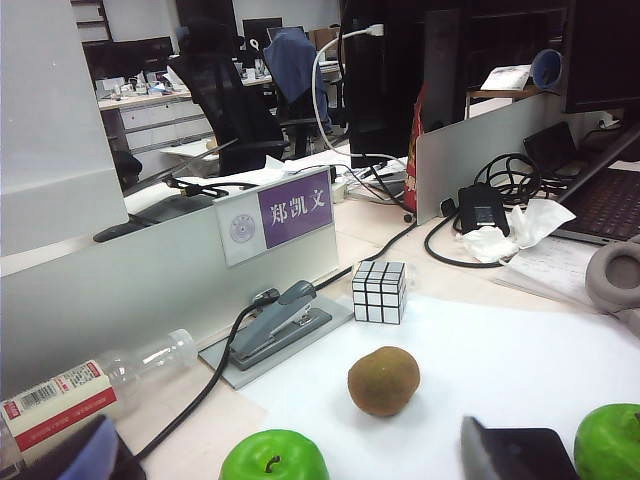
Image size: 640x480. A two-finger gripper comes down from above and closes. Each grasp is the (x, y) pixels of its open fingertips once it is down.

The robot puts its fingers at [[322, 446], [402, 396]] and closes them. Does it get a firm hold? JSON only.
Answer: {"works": false, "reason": "finger_hits_object"}

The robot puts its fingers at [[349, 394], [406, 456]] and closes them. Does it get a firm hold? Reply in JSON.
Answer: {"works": false, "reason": "finger_hits_object"}

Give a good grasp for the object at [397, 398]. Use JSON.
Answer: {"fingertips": [[345, 404], [426, 375]]}

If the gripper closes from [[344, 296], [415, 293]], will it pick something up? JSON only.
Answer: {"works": true}

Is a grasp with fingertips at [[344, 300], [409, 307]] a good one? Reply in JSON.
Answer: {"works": true}

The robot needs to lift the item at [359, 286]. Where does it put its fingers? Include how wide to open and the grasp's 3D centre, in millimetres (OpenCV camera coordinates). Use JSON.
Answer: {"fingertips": [[350, 291], [412, 294]], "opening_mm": 79, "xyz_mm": [66, 66, 578]}

